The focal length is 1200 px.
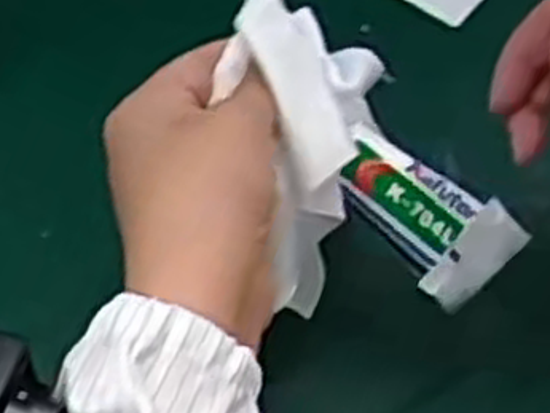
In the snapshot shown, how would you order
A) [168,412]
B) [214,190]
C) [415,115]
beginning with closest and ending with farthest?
1. [168,412]
2. [214,190]
3. [415,115]

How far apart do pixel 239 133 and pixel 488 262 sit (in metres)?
0.102

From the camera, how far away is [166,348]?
1.138 feet

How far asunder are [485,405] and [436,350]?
1.16 inches

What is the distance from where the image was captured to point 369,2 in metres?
0.583

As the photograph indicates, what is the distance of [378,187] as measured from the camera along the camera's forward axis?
42.7 centimetres

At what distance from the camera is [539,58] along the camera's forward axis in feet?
1.420

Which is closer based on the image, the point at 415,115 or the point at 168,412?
the point at 168,412

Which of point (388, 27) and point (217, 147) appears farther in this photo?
point (388, 27)

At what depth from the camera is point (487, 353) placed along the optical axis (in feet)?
1.578

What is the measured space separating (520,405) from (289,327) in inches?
3.70

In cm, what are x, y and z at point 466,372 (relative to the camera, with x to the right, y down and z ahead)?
(7.5, 6.5, 47.6)

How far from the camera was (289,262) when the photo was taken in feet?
1.408

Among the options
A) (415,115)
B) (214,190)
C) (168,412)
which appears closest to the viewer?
(168,412)

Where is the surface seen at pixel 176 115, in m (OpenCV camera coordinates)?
(-0.033, -0.030, 0.400)

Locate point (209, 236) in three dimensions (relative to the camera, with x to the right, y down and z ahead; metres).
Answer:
(-0.021, 0.010, 0.374)

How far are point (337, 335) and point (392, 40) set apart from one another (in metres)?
0.163

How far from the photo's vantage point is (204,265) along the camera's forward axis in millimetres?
376

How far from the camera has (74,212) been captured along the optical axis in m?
0.517

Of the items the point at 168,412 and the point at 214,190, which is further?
the point at 214,190

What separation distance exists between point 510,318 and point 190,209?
172 millimetres

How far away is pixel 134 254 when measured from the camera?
38.3cm

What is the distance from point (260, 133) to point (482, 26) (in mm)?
229
